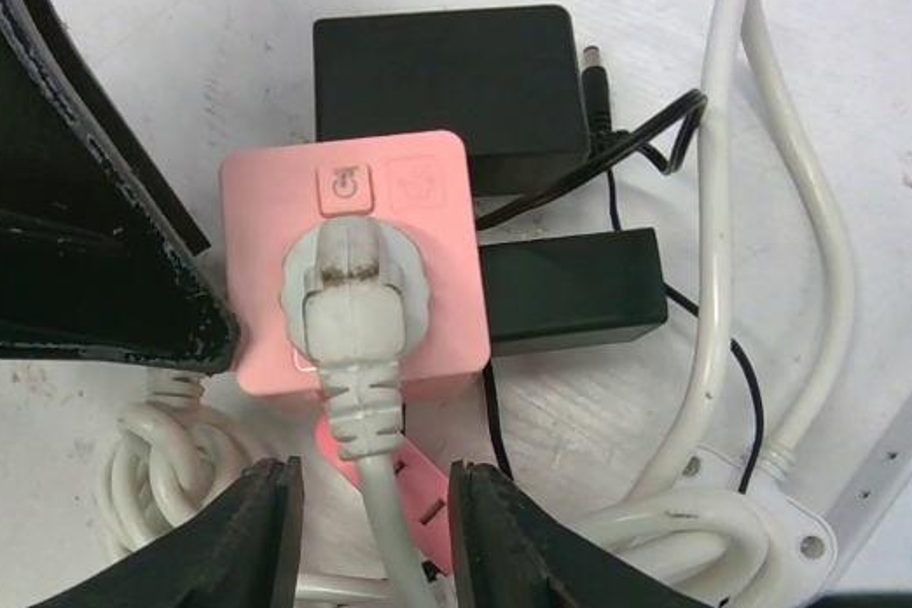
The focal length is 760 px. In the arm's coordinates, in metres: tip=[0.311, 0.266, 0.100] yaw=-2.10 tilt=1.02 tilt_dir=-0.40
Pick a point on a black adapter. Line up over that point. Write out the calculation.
Black adapter: pixel (467, 72)
Spot straight below the gripper: (372, 474)
Offset right in the image ≈ 0.016 m
Offset up in the image ≈ 0.105 m
Image right, in the arm's axes = (cos(yaw), sin(yaw)) = (cos(-2.10), sin(-2.10)) = (-0.505, -0.863)
Image up, in the arm's axes = (-sin(yaw), cos(yaw)) = (0.863, -0.505)
Move = offset right * image right + offset up * image up = 0.016 * (-0.505, -0.863) + 0.105 * (0.863, -0.505) = (0.083, -0.067) m
Target = tip + move = (0.311, 0.266) + (0.083, -0.067) = (0.394, 0.199) m
Distance to move = sqrt(0.083^2 + (-0.067)^2) = 0.107 m
Lined up to begin with (within 0.02 m)? 0.107 >= 0.02, so no
